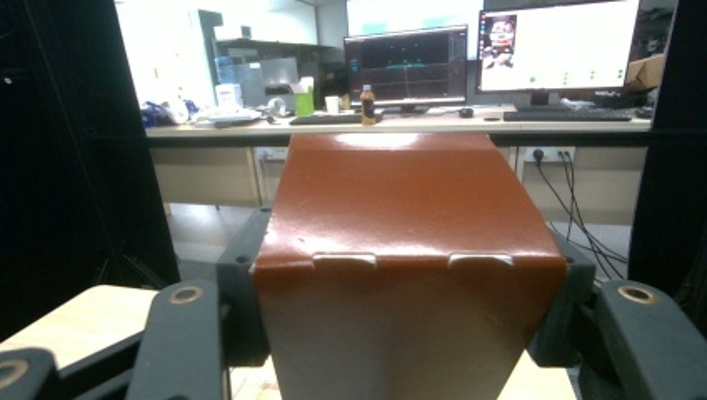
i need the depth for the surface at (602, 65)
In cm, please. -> About 153.4 centimetres from the camera.
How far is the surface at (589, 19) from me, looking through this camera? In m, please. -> It's roughly 1.479 metres from the lens.
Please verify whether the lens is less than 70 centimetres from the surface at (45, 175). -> no
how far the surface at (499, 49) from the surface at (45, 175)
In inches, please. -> Roughly 73.1 inches in a straight line.
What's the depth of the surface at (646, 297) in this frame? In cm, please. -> 6.7 centimetres.
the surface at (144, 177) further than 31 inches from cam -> yes
